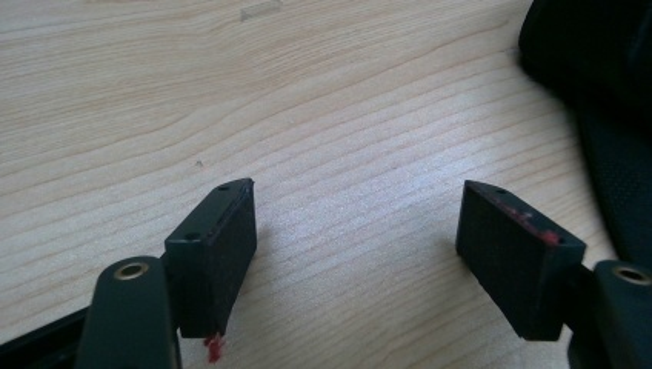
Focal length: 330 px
depth of the spot at pixel (305, 309)

10.0 cm.

Quick one: the spot at pixel (582, 217) or the spot at pixel (216, 37), which is farther out from the camera?

The spot at pixel (216, 37).

Estimate the camera's range to the cap located at (606, 85).

12.6 cm.

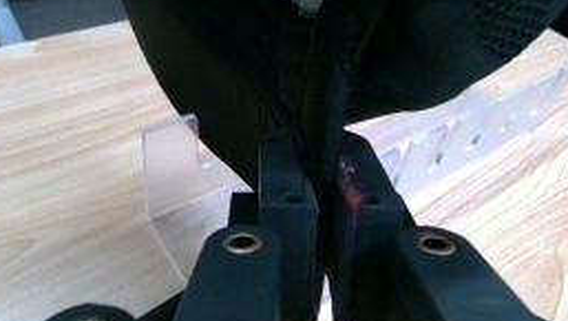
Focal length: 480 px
depth of the rack located at (175, 169)

24.5 cm.

Quick one: the spot at pixel (325, 173) or the spot at pixel (398, 167), which is farther out from the camera?

The spot at pixel (398, 167).

Estimate the camera's range to the spot at pixel (71, 249).

24.2 cm.

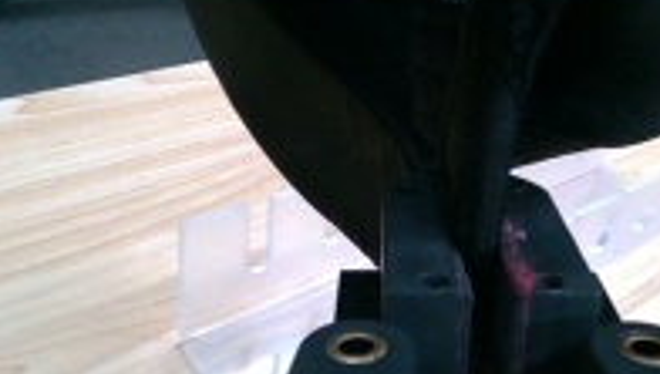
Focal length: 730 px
depth of the spot at pixel (69, 217)

35.4 cm.

Quick one: the spot at pixel (230, 146) or the spot at pixel (456, 264), which is farther out from the camera?

The spot at pixel (230, 146).

Estimate the camera's range to the spot at pixel (166, 217).

36.4 cm.

